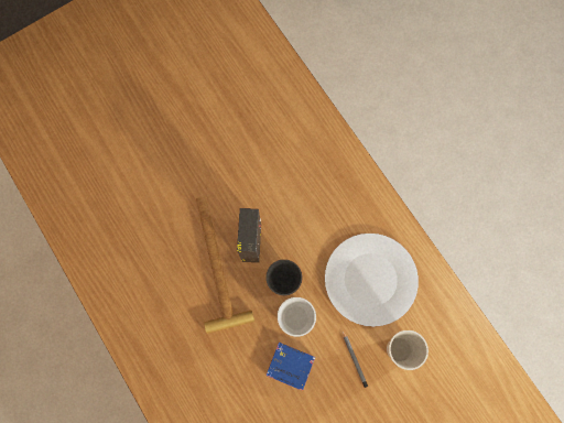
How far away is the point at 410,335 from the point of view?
130.9 cm

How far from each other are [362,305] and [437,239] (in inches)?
32.58

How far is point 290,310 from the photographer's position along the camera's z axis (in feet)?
4.537

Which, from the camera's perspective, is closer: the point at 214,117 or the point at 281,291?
the point at 281,291

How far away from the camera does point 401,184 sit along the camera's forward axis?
216.5 cm

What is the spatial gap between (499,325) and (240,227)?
3.925 ft

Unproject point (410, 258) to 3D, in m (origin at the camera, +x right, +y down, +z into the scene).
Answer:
(0.292, 0.107, 1.398)

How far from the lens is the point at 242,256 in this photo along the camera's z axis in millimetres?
1314

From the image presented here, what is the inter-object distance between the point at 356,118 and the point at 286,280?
0.994m

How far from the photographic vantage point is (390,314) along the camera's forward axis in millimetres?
1373

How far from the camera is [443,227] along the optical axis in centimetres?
213.1

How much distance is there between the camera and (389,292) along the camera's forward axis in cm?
139.1

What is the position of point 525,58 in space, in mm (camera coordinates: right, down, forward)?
(900, -563, 2266)

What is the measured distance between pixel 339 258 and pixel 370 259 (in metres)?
0.072

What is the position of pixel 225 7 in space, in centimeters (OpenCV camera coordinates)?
(-14.6, -52.5, 155.1)

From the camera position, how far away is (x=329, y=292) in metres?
1.382

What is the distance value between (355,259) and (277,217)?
0.675ft

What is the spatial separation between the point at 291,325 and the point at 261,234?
22.1cm

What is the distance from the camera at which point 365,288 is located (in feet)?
4.571
